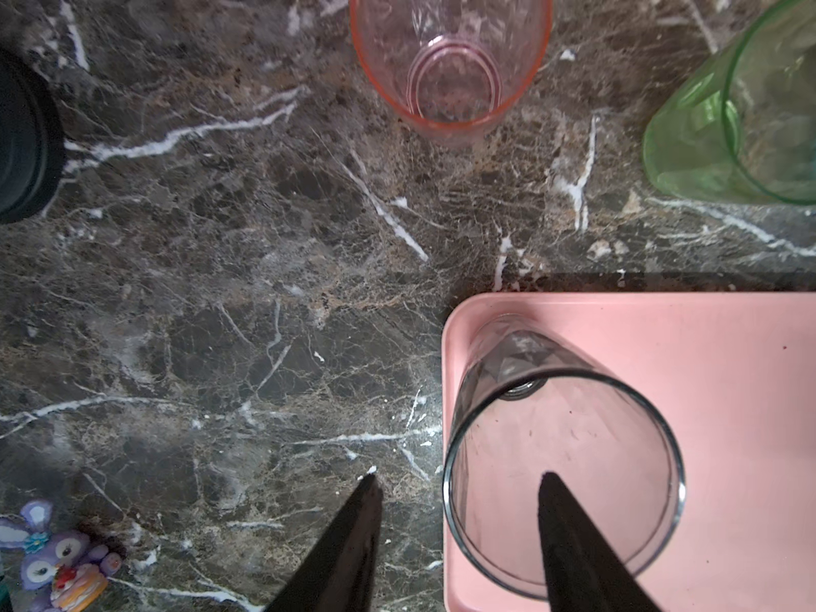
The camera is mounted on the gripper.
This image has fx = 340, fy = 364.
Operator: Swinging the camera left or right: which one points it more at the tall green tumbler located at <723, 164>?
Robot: right
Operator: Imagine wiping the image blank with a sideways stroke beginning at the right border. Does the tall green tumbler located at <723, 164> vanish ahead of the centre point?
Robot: yes
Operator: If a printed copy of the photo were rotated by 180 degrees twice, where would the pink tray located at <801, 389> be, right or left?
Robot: right
